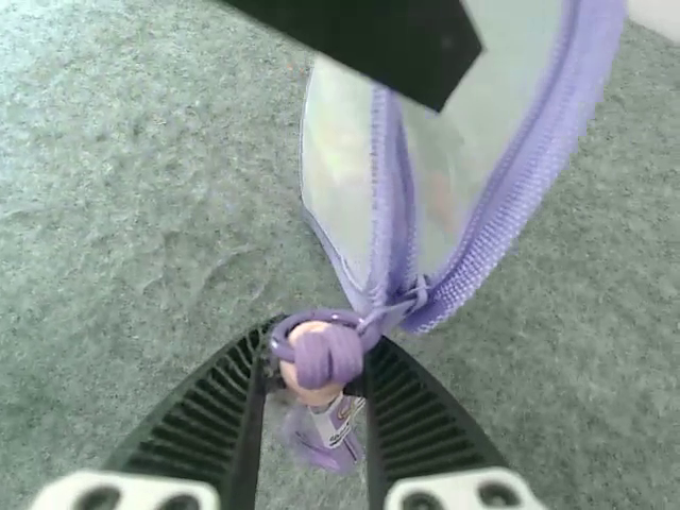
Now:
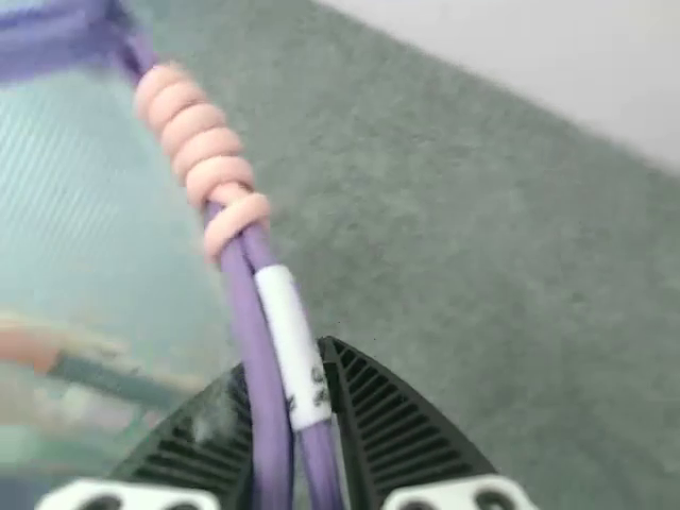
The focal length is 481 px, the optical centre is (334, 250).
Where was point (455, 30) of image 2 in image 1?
out of view
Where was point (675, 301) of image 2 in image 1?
out of view
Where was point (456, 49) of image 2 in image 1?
out of view
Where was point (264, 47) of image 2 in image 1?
out of view
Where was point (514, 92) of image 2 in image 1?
out of view
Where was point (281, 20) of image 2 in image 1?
out of view
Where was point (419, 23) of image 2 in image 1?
out of view
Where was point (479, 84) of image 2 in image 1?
out of view
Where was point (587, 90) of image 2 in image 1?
out of view
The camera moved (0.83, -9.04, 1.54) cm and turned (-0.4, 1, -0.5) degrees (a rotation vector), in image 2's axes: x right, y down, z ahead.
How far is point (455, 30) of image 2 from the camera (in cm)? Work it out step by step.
Match in image 1: out of view, so can't triangulate
Estimated depth ≈ 38.9 cm
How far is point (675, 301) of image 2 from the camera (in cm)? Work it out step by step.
Match in image 1: out of view, so can't triangulate
Estimated depth ≈ 31.6 cm
